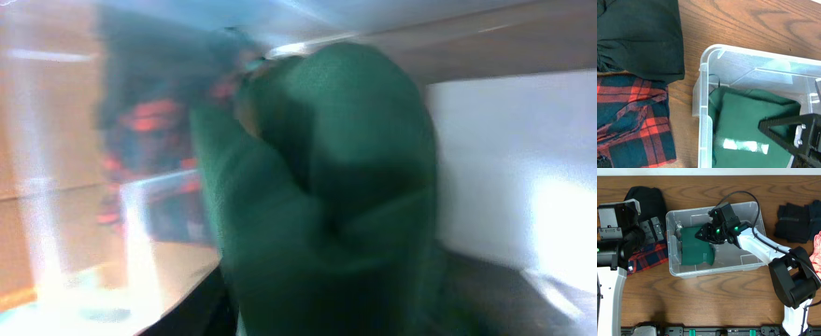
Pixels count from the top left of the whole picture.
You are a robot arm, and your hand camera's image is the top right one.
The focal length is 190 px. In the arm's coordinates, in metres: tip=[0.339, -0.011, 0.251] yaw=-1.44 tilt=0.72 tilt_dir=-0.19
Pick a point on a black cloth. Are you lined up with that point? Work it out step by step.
Black cloth: at (597, 33)
Where the gripper would land if lowered vertically: (659, 147)
Error right in the image ≈ -0.109 m
Error up in the image ≈ 0.178 m
Image right, in the arm's axes = (cos(yaw), sin(yaw)) = (cos(-1.44), sin(-1.44)) = (0.130, -0.991)
Image up, in the arm's axes = (-sin(yaw), cos(yaw)) = (0.991, 0.130)
Move = error right × image right + error up × image up = -0.109 × (0.130, -0.991) + 0.178 × (0.991, 0.130) = (0.162, 0.131) m
Goal = tip + move = (0.339, -0.011) + (0.162, 0.131) = (0.501, 0.120) m
Distance to move = √(0.162² + 0.131²) = 0.208 m
Lined up (within 0.02 m)? 0.208 ≥ 0.02, so no
